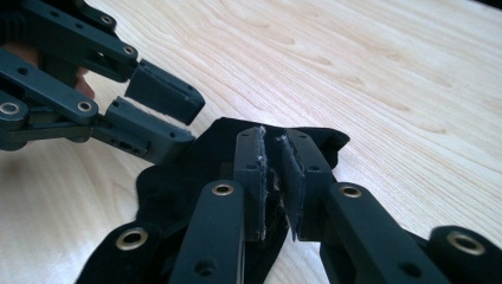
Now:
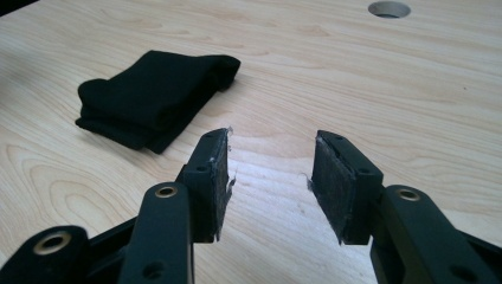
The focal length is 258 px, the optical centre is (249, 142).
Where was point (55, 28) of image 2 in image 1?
[164, 12]
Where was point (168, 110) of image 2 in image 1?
hidden
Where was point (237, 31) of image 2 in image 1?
[397, 80]
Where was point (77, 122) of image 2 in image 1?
hidden
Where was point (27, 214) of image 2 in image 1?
out of view
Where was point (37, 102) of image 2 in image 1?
hidden
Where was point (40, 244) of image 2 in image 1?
on the gripper
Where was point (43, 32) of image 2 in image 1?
[151, 14]
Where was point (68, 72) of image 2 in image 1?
hidden
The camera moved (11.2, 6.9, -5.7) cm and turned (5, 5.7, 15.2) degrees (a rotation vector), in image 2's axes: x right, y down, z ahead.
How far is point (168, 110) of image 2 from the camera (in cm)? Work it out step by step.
In image 1: hidden, so can't triangulate
Depth by eye ≈ 19.7 cm
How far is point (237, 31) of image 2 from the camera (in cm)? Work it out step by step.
In image 1: (397, 80)
Lens distortion: small
Corrected for the turn = (397, 80) rotated by (-5, -5.7, -15.2) degrees = (345, 75)
Disparity in x = 345 - 237 = 108 px
Pixels from centre = 345 - 249 = 96 px
Depth = (focal length · move right - pixels from centre · move ahead) / disparity = (258 · 11.2 - 96 · (-5.7)) / 108 = (2889.6 - (-547.2)) / 108 = 3436.8 / 108 = 31.8 cm
